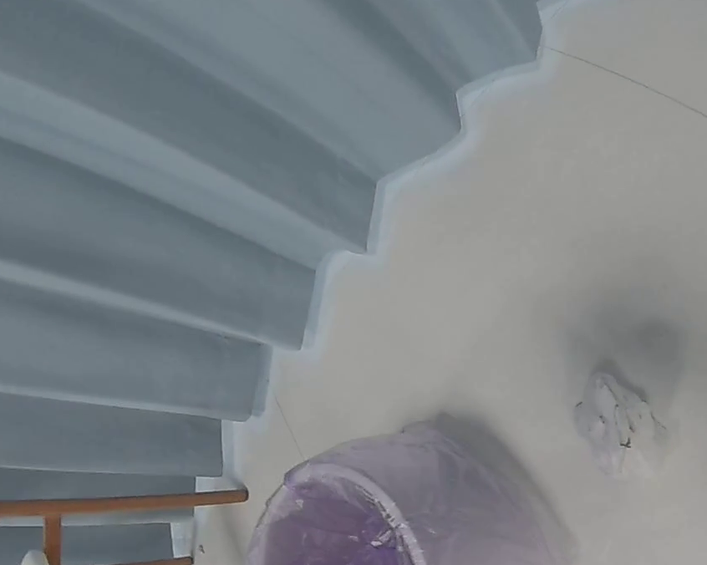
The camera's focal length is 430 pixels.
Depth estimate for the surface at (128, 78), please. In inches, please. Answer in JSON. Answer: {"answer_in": 19.3}
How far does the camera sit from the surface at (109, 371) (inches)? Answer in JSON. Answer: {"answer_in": 26.3}
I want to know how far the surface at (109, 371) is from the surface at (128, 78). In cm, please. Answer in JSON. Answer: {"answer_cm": 43.4}
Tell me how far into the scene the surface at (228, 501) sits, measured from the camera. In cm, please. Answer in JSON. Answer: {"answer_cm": 80.9}
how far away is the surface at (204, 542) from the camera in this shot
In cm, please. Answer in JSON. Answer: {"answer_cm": 92.8}
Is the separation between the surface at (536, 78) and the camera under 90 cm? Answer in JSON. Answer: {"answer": true}
